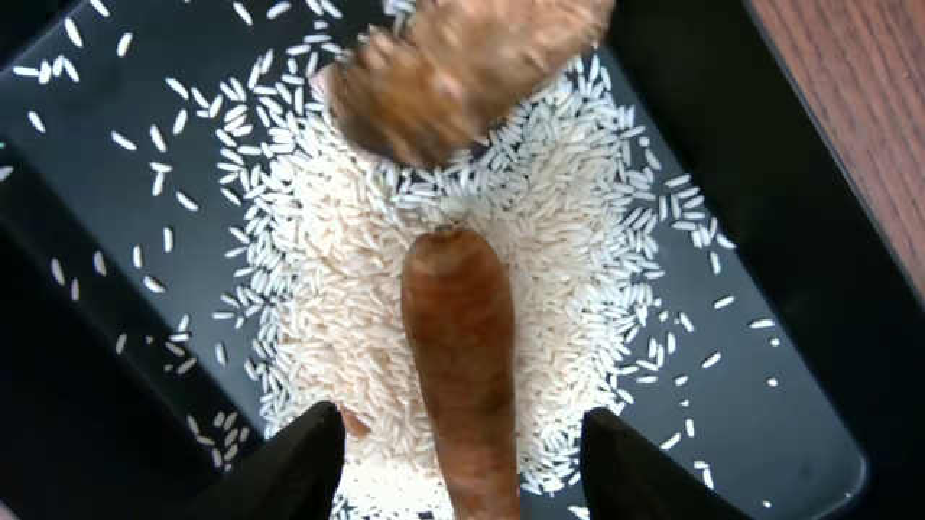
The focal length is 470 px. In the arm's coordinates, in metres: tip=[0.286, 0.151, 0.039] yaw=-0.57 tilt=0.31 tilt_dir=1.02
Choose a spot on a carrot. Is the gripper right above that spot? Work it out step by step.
Carrot: pixel (457, 305)
Going straight down, the gripper lands at: (460, 397)
Error right in the picture ≈ -0.001 m
Error up in the picture ≈ 0.023 m
Picture right, in the arm's axes = (cos(yaw), sin(yaw)) = (cos(-0.57), sin(-0.57)) = (0.842, -0.540)
Picture up, in the arm's axes = (-sin(yaw), cos(yaw)) = (0.540, 0.842)
Move = error right × picture right + error up × picture up = -0.001 × (0.842, -0.540) + 0.023 × (0.540, 0.842) = (0.012, 0.020) m
New position = tip + move = (0.286, 0.151) + (0.012, 0.020) = (0.298, 0.171) m
Distance to move = √(0.012² + 0.020²) = 0.023 m
Lined up (within 0.02 m)? 0.023 ≥ 0.02, so no
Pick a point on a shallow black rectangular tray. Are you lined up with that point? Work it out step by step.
Shallow black rectangular tray: pixel (733, 123)
Going straight down, the gripper lands at: (460, 397)
Error right in the picture ≈ 0.061 m
Error up in the picture ≈ 0.064 m
Picture right, in the arm's axes = (cos(yaw), sin(yaw)) = (cos(-0.57), sin(-0.57)) = (0.842, -0.540)
Picture up, in the arm's axes = (-sin(yaw), cos(yaw)) = (0.540, 0.842)
Move = error right × picture right + error up × picture up = 0.061 × (0.842, -0.540) + 0.064 × (0.540, 0.842) = (0.086, 0.021) m
New position = tip + move = (0.286, 0.151) + (0.086, 0.021) = (0.372, 0.172) m
Distance to move = √(0.086² + 0.021²) = 0.089 m
Lined up (within 0.02 m)? 0.089 ≥ 0.02, so no
